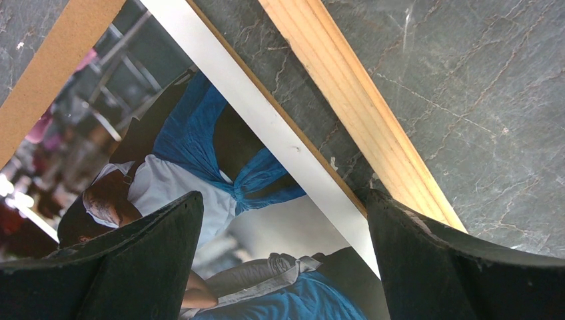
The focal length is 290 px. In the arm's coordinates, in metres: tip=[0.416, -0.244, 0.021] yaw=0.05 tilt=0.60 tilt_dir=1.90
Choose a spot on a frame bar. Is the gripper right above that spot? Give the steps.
Frame bar: at (346, 93)
Spot straight below the gripper: (285, 192)
Offset right in the image ≈ 0.029 m
Offset up in the image ≈ 0.054 m
Image right, in the arm's axes = (cos(yaw), sin(yaw)) = (cos(0.05), sin(0.05)) = (0.999, 0.050)
Image up, in the arm's axes = (-sin(yaw), cos(yaw)) = (-0.050, 0.999)
Move = offset right × image right + offset up × image up = 0.029 × (0.999, 0.050) + 0.054 × (-0.050, 0.999) = (0.026, 0.055) m
Target = tip + move = (0.416, -0.244) + (0.026, 0.055) = (0.442, -0.189) m
Distance to move = √(0.026² + 0.055²) = 0.061 m
Lined up (within 0.02 m)? 0.061 ≥ 0.02, so no
